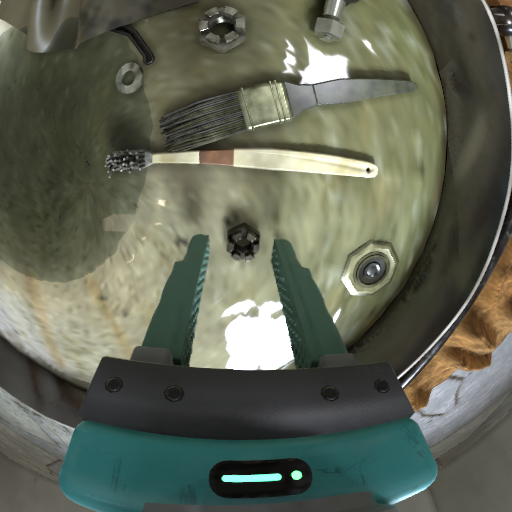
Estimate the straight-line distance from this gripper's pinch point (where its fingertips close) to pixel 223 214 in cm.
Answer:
2.7

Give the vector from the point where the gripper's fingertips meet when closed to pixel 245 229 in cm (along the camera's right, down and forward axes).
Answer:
(0.3, -1.2, 0.0)

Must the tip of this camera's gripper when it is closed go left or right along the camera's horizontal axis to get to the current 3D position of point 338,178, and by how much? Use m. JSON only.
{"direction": "right", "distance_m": 0.066}

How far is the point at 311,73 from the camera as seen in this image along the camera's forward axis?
13.2cm

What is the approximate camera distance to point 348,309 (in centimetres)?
22.0

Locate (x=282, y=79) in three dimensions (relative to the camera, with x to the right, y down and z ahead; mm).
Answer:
(16, -109, 134)

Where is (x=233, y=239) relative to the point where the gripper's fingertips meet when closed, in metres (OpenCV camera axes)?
(-0.005, -0.006, 0.003)

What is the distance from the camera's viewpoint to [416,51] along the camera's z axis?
0.397 ft

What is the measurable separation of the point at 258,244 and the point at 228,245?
19 mm

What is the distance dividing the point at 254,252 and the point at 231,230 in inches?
0.85

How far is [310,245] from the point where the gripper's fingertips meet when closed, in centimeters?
5.4

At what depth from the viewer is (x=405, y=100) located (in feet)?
0.460

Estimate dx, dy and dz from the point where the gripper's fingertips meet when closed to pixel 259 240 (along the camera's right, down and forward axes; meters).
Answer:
(0.012, -0.005, 0.005)

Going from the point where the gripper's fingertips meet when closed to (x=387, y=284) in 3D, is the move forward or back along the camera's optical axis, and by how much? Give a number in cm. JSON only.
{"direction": "forward", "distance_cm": 4.1}

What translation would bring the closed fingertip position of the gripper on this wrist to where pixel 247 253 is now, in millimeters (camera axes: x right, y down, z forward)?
(4, 3, 6)

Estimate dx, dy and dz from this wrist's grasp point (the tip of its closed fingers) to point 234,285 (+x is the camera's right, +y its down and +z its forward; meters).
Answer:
(-0.007, 0.028, 0.031)

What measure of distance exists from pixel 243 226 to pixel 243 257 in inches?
0.88

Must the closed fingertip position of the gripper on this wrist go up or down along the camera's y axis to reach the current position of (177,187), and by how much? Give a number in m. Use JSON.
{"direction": "up", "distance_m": 0.040}

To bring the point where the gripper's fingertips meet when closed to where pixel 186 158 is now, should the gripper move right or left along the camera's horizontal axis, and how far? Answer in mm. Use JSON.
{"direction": "left", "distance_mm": 33}

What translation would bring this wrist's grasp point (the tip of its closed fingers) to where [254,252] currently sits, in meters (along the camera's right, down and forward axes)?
(0.009, 0.003, 0.009)
